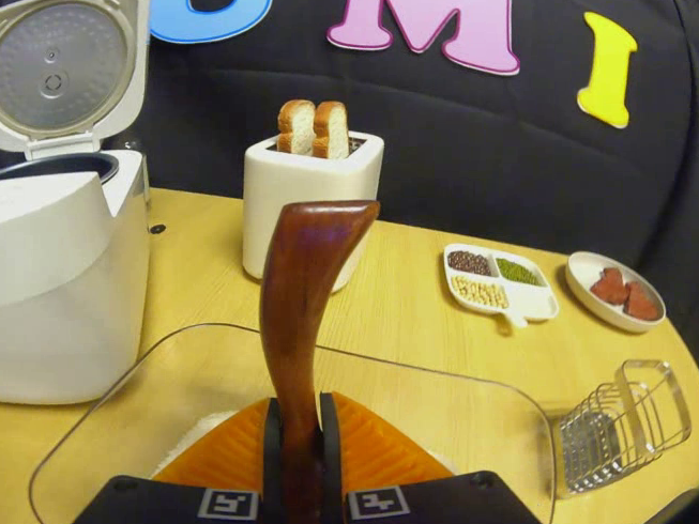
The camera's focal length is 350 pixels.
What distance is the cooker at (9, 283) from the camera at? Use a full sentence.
Seen from the camera, the cooker at (9, 283) lies at a depth of 10.1 cm.

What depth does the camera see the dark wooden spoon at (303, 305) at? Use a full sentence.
The range from the camera to the dark wooden spoon at (303, 305) is 8.6 cm.

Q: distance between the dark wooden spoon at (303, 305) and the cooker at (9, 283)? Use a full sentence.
The estimated distance from the cooker at (9, 283) to the dark wooden spoon at (303, 305) is 14.8 cm.

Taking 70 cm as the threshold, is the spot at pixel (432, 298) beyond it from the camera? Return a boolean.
false

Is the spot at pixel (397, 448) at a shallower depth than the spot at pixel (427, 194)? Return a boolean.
true

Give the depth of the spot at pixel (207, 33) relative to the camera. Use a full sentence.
The spot at pixel (207, 33) has a depth from the camera of 46.4 cm.

